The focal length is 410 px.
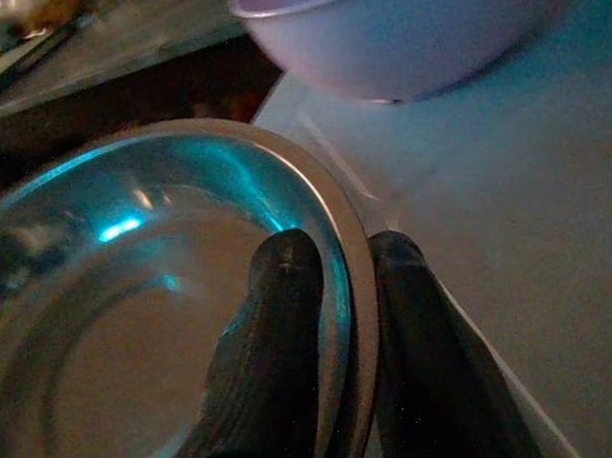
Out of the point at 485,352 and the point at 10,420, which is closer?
the point at 485,352

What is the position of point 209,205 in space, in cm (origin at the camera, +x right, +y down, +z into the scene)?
(-3.6, -0.9, 15.0)

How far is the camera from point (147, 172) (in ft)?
0.491

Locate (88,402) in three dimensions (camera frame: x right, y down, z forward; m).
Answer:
(-0.071, 0.056, 0.132)

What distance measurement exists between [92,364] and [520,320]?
0.135 m

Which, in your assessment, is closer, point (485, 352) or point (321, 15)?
point (485, 352)

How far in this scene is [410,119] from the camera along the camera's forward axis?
15.8 centimetres

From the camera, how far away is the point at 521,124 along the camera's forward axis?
133mm

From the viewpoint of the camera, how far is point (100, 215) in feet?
0.531

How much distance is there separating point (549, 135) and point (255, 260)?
0.101 meters

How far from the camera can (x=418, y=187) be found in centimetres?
13.6

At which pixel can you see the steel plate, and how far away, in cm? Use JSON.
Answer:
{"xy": [137, 290], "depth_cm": 15.3}

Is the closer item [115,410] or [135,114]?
[115,410]

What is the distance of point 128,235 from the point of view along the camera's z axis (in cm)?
16.3

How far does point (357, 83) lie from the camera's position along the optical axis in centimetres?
14.2

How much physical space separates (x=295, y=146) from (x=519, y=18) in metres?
0.075

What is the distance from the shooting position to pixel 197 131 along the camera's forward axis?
131 mm
